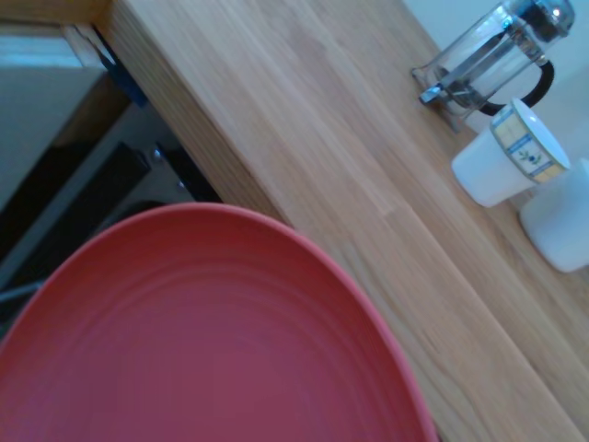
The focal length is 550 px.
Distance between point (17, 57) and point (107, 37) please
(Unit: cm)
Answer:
I get 6.2 centimeters.
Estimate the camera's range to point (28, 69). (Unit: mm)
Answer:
Close to 286 millimeters.
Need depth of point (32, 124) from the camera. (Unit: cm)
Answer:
32.6 centimeters from the camera.
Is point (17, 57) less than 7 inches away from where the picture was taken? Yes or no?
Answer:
No
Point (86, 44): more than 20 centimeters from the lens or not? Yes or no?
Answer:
Yes
